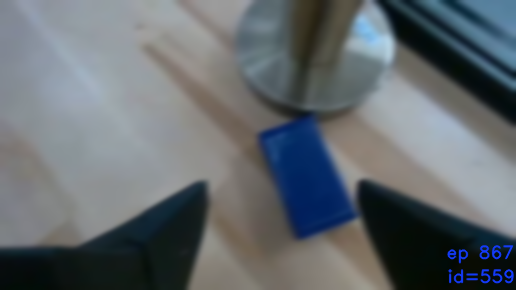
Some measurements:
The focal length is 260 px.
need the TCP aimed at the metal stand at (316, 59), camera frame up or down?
up

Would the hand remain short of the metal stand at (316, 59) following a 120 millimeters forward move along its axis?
nope

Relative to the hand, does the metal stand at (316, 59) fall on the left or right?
right

